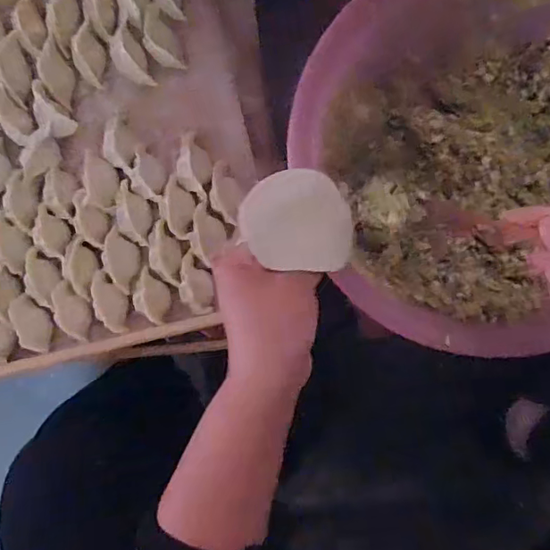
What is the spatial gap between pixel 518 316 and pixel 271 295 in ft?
0.69

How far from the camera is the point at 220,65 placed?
469 millimetres

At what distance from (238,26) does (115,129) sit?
153 mm

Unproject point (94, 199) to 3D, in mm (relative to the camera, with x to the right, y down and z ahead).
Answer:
(-151, -63, 445)

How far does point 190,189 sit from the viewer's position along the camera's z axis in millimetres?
450

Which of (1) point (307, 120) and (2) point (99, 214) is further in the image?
(2) point (99, 214)

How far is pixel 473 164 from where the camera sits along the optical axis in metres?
0.46

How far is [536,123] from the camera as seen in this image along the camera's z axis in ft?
1.54

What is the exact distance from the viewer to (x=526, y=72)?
0.47 metres

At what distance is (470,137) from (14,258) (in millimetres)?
395

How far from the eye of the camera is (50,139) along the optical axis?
0.45m

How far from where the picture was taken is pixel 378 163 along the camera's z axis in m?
0.48

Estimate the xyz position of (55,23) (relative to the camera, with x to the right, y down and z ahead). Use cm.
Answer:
(-18.6, -21.3, 45.3)

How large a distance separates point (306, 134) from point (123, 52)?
172 mm

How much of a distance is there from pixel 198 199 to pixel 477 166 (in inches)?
9.20

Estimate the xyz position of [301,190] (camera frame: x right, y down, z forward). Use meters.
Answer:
(0.016, -0.054, 0.346)

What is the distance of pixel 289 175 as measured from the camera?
1.136 feet

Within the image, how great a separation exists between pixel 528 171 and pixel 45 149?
406mm

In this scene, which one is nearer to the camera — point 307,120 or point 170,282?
point 307,120

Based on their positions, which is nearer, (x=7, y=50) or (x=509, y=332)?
(x=509, y=332)

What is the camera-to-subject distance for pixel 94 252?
1.475 ft
